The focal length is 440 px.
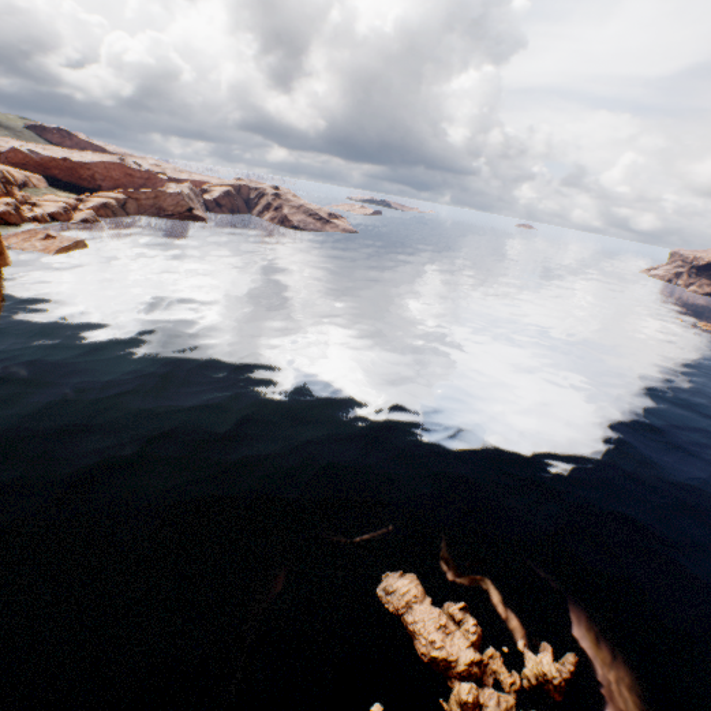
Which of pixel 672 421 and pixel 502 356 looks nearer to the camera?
pixel 672 421

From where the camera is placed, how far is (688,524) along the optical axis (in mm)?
32571

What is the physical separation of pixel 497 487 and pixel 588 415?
65.2 feet

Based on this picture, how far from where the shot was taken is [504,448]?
125 ft

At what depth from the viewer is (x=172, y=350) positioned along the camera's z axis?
1782 inches

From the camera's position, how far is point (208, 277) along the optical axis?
7106cm

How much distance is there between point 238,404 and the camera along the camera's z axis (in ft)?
124

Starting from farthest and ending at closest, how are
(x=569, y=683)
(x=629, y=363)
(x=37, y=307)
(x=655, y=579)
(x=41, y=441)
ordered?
1. (x=629, y=363)
2. (x=37, y=307)
3. (x=41, y=441)
4. (x=655, y=579)
5. (x=569, y=683)

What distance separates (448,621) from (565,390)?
3682 cm

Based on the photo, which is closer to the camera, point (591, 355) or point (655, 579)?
point (655, 579)

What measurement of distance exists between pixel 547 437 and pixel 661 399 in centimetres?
2397

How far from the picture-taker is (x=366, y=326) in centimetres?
6128

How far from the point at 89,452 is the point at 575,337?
7019 cm

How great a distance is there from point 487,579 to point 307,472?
13.0 m

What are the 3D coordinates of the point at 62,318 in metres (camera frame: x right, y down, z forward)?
(-31.93, -4.11, 48.06)

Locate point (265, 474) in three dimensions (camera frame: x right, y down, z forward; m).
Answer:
(-6.07, 7.99, 30.41)

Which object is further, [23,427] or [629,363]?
[629,363]

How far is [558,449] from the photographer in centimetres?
3927

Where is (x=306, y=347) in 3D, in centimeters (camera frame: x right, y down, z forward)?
(-569, -105, 5141)

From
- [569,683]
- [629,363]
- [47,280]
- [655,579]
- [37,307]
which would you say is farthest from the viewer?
[629,363]

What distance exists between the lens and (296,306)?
2547 inches

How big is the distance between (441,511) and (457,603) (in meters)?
7.10

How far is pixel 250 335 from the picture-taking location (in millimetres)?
52096
